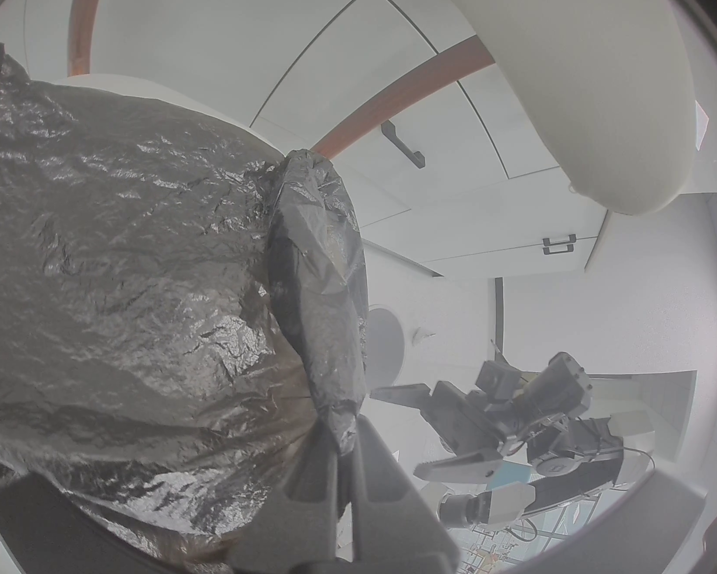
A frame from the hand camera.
Q1. From the camera's point of view, is the surface at (526, 257) more than 2 m away?
A1. no

Q2. The surface at (244, 158) further away than the surface at (462, 227)?
A2. no

Q3. How far do you reckon the surface at (244, 158) is from the surface at (447, 308) (m)? A rough figure will do. Reply in plain English.
A3. About 1.42 m.

Q4. Looking at this photo, is the surface at (294, 141) or the surface at (460, 303) farther from where the picture was taken? Reply in plain English.
A4. The surface at (460, 303) sits farther back.

Q5. Q: distance between the surface at (460, 303) and the surface at (526, 257) (m)? A rough figure will do. Reply in plain English.
A5. Best guess: 0.88 m.

Q6. From the camera, how far is the surface at (447, 308) (m)? A rough figure will do. Reply in plain English.
A6. 1.38 m, roughly.

Q7. Depth estimate for the surface at (522, 429), please. (in m) A rough figure will do. Reply in plain English.
A7. 0.17 m or so.

Q8. Could you tell me how far apart the surface at (462, 227) and the surface at (522, 429) really are (m)? A rough figure will do. Reply in plain English.
A8. They're about 0.51 m apart.

